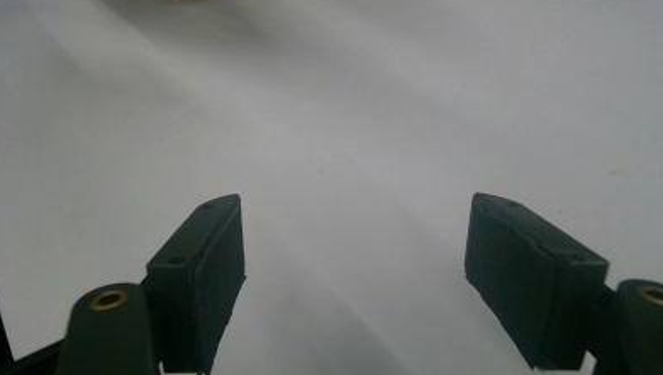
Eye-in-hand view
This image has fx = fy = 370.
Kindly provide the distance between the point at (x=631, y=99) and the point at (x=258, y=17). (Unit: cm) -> About 24.9 centimetres.
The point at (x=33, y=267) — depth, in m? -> The point at (x=33, y=267) sits about 0.152 metres away.
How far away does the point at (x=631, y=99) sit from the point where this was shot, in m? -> It's 0.223 metres away.
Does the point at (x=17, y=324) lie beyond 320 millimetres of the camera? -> No
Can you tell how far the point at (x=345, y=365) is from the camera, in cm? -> Approximately 13.2 centimetres.
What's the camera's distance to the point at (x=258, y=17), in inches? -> Roughly 10.7 inches.
